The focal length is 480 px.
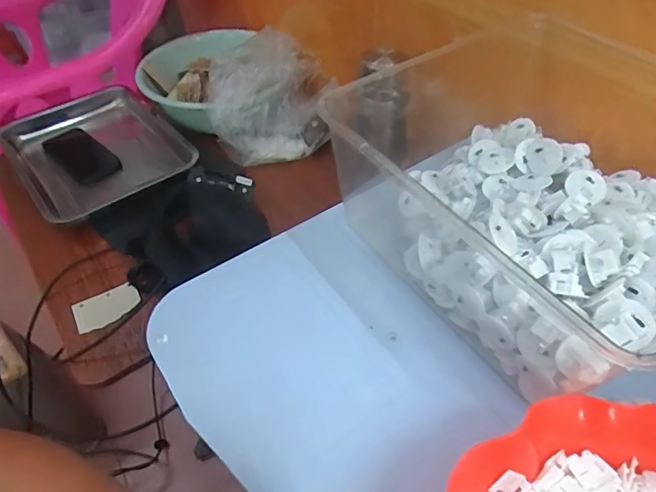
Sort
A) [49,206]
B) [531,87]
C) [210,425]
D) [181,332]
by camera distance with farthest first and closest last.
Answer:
[49,206] → [531,87] → [181,332] → [210,425]

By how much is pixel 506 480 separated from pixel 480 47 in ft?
1.51

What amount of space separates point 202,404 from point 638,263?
1.105ft

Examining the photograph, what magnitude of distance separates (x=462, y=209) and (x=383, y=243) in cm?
8.8

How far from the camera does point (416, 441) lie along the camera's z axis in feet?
1.17

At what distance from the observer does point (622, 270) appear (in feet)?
1.07

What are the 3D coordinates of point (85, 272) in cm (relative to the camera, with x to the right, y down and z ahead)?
(-35.4, 3.8, 69.4)

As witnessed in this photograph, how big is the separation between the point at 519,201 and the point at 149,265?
0.48 meters

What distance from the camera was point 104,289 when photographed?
665 millimetres

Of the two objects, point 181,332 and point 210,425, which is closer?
point 210,425

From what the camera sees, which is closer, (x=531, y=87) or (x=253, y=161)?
(x=531, y=87)

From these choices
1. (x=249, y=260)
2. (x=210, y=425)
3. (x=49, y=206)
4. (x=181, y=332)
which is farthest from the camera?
(x=49, y=206)

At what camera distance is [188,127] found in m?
0.88

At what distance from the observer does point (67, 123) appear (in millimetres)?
887

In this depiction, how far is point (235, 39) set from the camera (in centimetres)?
93.6

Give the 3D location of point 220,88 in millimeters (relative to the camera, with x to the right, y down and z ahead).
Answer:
(-178, -260, 787)

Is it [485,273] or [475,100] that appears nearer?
[485,273]

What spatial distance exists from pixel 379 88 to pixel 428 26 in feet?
1.38

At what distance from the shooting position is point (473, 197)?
435 mm

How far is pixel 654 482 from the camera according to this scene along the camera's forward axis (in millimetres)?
304

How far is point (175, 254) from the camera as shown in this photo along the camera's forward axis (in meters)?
0.61

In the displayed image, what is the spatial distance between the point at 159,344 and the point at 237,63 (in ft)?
1.86

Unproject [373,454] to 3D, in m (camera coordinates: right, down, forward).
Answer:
(0.034, 0.154, 0.352)
